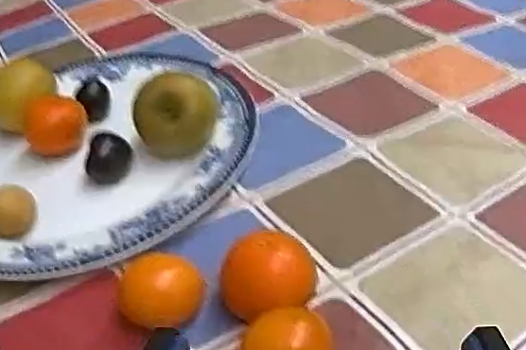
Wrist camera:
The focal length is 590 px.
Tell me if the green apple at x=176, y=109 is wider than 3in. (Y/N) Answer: N
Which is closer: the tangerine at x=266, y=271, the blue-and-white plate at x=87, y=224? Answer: The tangerine.
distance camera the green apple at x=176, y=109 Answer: The green apple at x=176, y=109 sits about 30.5cm away.
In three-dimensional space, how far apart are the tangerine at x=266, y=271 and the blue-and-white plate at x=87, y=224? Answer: They're about 11.7cm apart.
